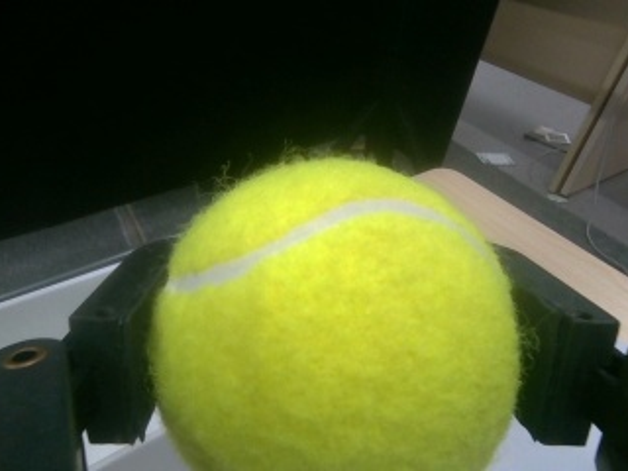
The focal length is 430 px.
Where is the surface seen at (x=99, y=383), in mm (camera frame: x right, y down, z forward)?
(-32, 22, 62)

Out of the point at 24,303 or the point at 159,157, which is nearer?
the point at 24,303

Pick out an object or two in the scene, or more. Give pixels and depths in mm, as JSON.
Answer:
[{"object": "ball", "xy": [334, 324], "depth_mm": 52}]

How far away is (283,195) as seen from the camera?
0.060m

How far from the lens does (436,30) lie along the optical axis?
48.23 inches

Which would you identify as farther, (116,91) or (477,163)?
(477,163)

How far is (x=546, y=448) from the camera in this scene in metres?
0.254

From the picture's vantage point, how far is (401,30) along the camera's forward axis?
1.253 metres

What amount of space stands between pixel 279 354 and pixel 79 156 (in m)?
1.178

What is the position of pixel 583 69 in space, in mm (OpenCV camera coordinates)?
(876, -541, 1447)

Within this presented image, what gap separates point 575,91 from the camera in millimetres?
1489

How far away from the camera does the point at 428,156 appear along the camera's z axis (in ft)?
4.867

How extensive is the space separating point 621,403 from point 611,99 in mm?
1671

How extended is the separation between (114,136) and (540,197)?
1473 millimetres

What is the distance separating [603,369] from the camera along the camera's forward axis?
0.071 m

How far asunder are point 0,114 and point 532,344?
112.8 cm

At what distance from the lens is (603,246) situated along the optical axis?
145.7cm

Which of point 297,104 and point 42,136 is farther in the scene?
point 297,104
